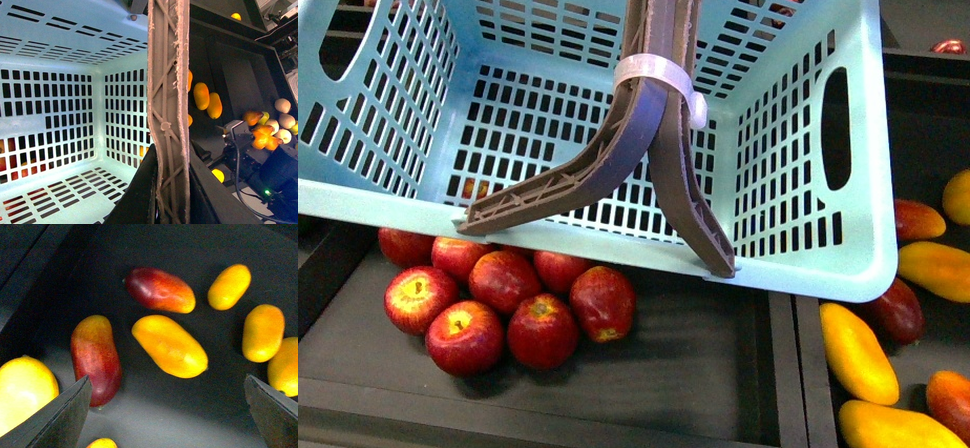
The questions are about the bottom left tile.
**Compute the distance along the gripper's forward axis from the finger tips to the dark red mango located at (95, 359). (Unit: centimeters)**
10.4 cm in the pointing direction.

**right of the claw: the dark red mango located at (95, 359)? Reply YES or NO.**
NO

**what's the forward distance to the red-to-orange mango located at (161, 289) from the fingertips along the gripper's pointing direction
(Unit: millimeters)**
About 197 mm, forward only.

